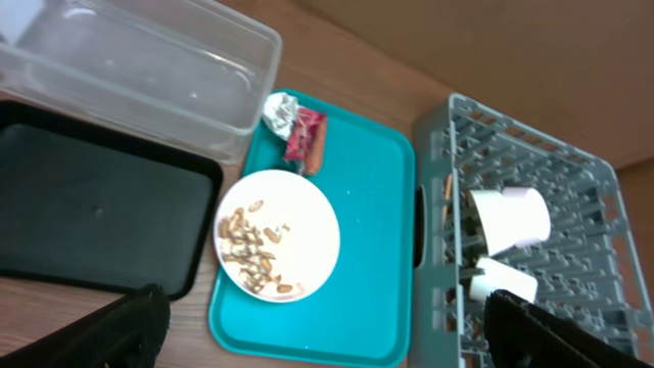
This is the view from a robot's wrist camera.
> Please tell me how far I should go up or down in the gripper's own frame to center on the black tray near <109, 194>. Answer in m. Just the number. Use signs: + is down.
0.124
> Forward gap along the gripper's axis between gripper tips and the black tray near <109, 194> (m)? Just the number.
0.300
